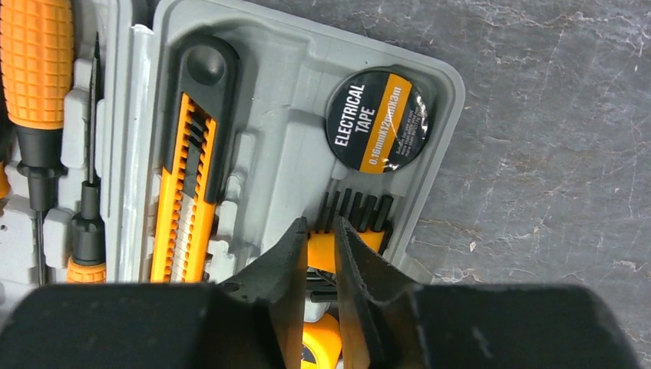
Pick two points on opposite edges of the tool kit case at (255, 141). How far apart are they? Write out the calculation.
Real size ≈ 16.7 cm
Edges: (63, 141), (449, 141)
Apparent size = 449 - 63 = 386 px
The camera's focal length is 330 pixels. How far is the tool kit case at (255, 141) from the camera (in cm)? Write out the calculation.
Depth = focal length * real size / apparent size = 330 * 16.7 / 386 = 14.3 cm
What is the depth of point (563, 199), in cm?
16.6
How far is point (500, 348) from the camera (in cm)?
3.0
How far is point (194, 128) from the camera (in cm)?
13.5
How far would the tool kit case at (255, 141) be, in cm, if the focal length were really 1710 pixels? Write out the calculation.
Depth = focal length * real size / apparent size = 1710 * 16.7 / 386 = 74.0 cm
